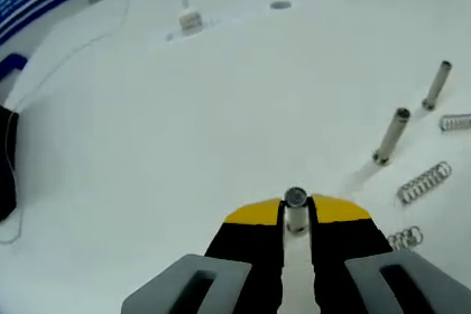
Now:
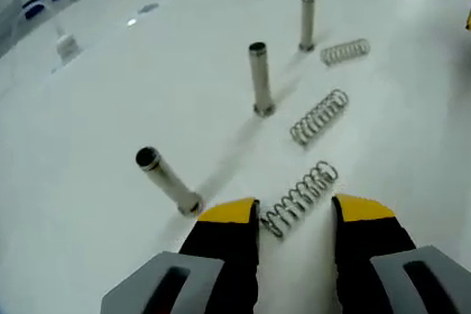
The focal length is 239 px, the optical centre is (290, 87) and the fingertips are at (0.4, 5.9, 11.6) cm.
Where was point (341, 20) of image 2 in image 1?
[461, 83]
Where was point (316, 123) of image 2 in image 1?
[420, 188]
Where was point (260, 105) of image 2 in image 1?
[381, 155]
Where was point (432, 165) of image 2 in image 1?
out of view
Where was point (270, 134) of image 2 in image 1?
[381, 184]
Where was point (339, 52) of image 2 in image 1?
[455, 121]
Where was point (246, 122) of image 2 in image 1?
[364, 166]
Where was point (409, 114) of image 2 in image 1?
out of view
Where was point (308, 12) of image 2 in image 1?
[442, 77]
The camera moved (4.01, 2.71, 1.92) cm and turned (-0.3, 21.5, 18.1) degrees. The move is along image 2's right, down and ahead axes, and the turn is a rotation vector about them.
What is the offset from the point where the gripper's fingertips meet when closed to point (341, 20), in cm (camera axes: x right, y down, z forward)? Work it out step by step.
Match in image 1: (461, 83)
Lens distortion: too large to triangulate
Depth by eye ≈ 30.3 cm
Right of the camera ≈ 6.7 cm
Down from the camera ≈ -8.9 cm
From the fingertips = (right, down, depth) − fingertips = (6.7, -8.9, 30.3) − (0.4, 5.9, 11.6) = (6.3, -14.8, 18.7) cm
Would the fingertips close on that exact spot? no
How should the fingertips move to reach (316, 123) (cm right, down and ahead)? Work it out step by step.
Match in image 1: (420, 188)
Lens distortion: too large to triangulate
Depth by eye ≈ 17.2 cm
Right of the camera = (x − centre x) × depth / focal length = (316 − 290) × 17.2 / 239 = 1.9 cm
Down from the camera = (y − centre y) × depth / focal length = (123 − 87) × 17.2 / 239 = 2.6 cm
From the fingertips = (right, down, depth) − fingertips = (1.9, 2.6, 17.2) − (0.4, 5.9, 11.6) = (1.5, -3.3, 5.6) cm
Would the fingertips close on that exact spot? no
